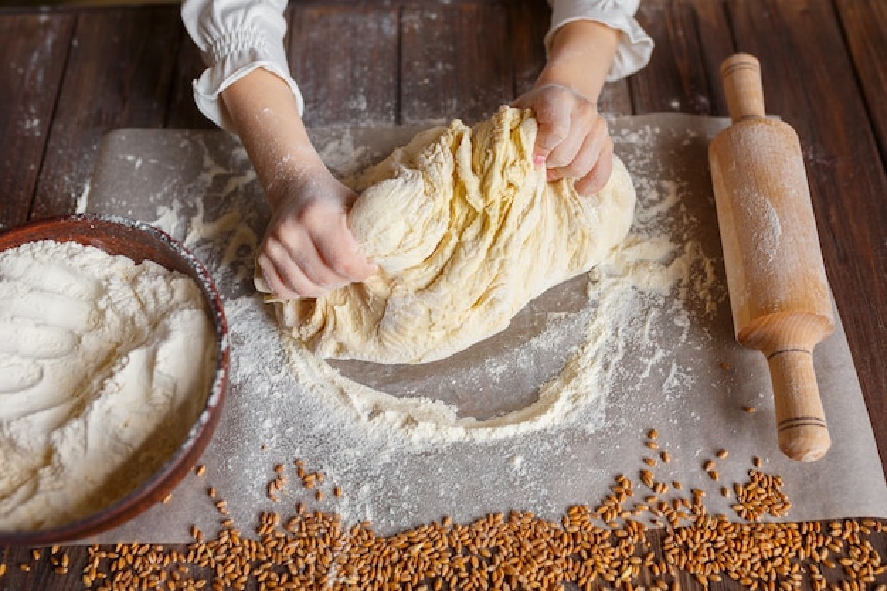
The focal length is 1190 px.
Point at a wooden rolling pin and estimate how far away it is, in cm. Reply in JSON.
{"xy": [771, 255], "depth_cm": 102.4}
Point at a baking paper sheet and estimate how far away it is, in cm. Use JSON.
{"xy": [489, 376], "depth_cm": 105.4}
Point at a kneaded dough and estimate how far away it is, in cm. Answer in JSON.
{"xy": [459, 243], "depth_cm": 100.8}
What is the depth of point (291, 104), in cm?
107.8
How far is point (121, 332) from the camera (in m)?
0.998
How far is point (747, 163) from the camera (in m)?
1.079
